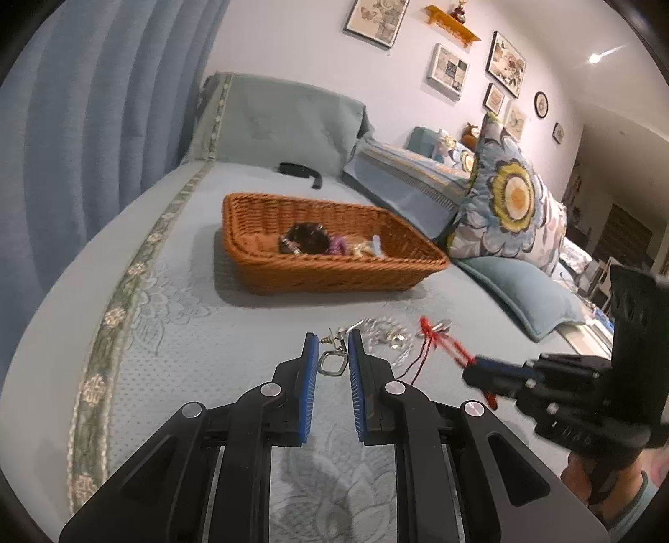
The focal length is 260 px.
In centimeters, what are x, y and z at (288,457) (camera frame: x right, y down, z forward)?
(-3.0, 11.9, 13.6)

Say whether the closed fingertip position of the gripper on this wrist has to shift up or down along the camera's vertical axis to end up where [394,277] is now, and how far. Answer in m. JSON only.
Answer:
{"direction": "up", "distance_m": 0.033}

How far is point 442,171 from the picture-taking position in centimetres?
71.3

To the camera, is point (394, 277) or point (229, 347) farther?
point (394, 277)

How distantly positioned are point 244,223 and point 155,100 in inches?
23.39

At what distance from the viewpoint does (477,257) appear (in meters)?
0.545

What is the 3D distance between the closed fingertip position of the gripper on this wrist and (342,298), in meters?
0.174

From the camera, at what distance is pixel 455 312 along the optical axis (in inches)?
13.85

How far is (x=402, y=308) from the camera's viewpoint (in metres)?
0.321

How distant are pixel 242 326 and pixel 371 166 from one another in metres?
0.969

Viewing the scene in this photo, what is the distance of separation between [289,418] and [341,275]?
0.697 feet

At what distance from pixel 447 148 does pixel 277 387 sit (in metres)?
1.495

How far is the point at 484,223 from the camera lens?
0.511 m

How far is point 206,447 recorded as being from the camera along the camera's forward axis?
5.8 centimetres

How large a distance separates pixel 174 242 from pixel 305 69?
4.033 ft

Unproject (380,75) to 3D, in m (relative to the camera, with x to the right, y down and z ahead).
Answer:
(0.262, -1.138, 1.112)

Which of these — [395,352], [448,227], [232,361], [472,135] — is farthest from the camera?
[472,135]

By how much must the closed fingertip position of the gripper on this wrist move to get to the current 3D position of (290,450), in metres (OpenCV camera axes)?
(-0.029, 0.081, 0.010)

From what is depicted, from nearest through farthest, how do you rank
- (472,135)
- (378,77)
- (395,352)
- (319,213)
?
(395,352) → (319,213) → (378,77) → (472,135)

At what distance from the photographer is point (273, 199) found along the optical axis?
365mm

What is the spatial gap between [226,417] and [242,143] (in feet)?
3.808

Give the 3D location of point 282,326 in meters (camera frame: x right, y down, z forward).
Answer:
(-0.050, 0.048, 0.240)

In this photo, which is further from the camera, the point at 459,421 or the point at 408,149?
the point at 408,149

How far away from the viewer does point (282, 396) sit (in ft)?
0.247

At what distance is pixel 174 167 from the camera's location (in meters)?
0.863

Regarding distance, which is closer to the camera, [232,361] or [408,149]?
[232,361]

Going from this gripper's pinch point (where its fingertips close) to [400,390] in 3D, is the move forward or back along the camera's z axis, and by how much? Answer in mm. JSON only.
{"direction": "back", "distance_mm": 54}
